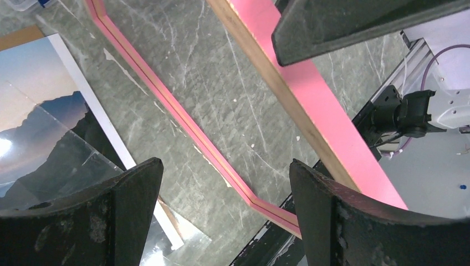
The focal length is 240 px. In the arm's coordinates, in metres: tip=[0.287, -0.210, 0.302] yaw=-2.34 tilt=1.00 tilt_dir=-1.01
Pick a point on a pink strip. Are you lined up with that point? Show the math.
Pink strip: at (256, 11)
Where the gripper would land, going straight down: (173, 154)
Gap right in the image ≈ -0.001 m
Gap up in the image ≈ 0.073 m
Image right, in the arm's axes = (cos(yaw), sin(yaw)) = (cos(-2.34), sin(-2.34)) = (-0.696, -0.718)
Image up, in the arm's axes = (-sin(yaw), cos(yaw)) = (0.718, -0.696)
Move = gap right × image right + gap up × image up = -0.001 × (-0.696, -0.718) + 0.073 × (0.718, -0.696) = (0.053, -0.050) m
New position = tip + move = (0.287, -0.210) + (0.053, -0.050) = (0.340, -0.260) m
Distance to move = √(0.053² + (-0.050)²) = 0.073 m
Lined up (within 0.02 m)? 0.073 ≥ 0.02, so no
